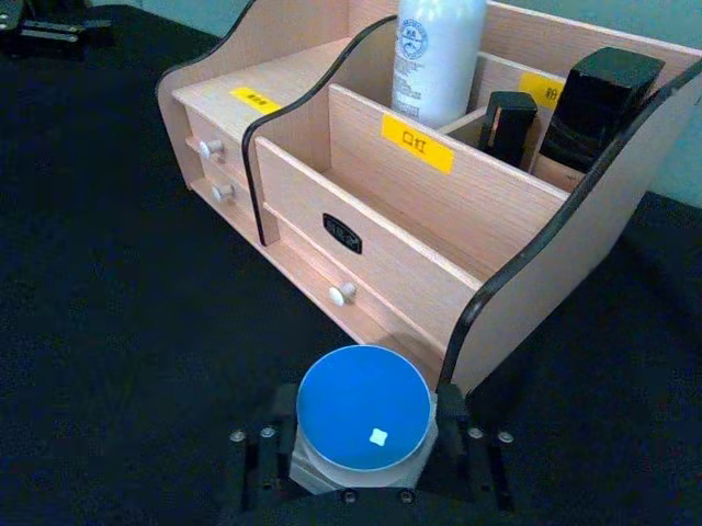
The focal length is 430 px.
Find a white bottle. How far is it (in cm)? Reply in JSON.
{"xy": [440, 32], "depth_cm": 20.8}
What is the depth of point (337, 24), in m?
0.375
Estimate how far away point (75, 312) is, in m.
0.278
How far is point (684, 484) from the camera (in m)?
0.198
